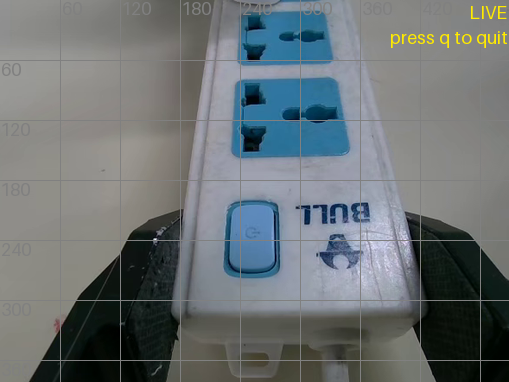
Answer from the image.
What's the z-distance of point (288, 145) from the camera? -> I'd say 94 mm.
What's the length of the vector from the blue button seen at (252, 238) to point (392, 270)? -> It's about 31 mm.
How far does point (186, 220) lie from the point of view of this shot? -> Close to 83 mm.
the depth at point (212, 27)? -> Around 123 mm.
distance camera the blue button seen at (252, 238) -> It's about 76 mm away.
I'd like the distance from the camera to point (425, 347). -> 75 mm, roughly.
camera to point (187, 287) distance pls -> It's 73 mm away.
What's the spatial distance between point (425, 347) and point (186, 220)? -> It's about 62 mm.
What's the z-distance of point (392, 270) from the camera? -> It's roughly 74 mm from the lens.
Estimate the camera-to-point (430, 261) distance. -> About 73 mm.
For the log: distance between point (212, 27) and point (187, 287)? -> That's roughly 94 mm.
